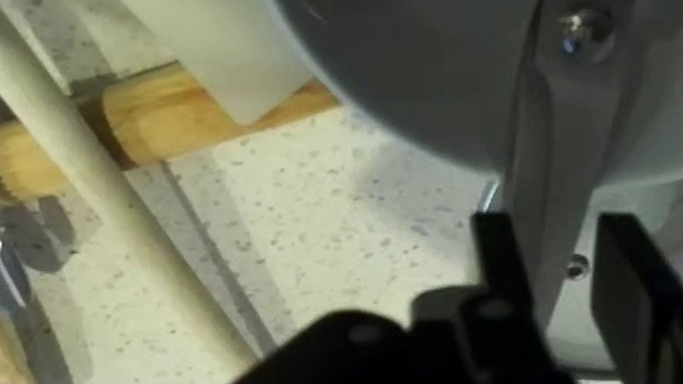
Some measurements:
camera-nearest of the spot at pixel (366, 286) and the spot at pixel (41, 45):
the spot at pixel (41, 45)
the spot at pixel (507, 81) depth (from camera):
191 millimeters
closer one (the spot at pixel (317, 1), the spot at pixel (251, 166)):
the spot at pixel (317, 1)
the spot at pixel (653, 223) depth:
288 millimeters
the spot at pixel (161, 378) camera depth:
306 millimeters
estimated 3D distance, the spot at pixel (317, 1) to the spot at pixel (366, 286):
154 millimeters
